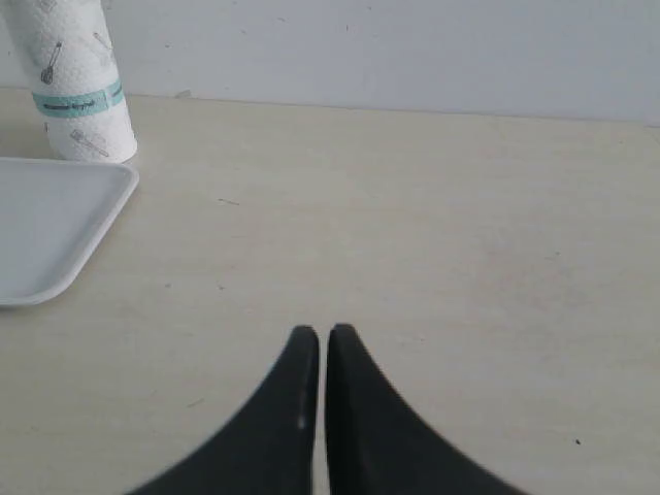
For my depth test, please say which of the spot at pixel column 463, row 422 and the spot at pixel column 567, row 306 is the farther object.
spot at pixel column 567, row 306
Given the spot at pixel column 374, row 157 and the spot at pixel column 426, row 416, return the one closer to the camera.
spot at pixel column 426, row 416
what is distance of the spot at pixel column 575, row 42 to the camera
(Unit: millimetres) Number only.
612
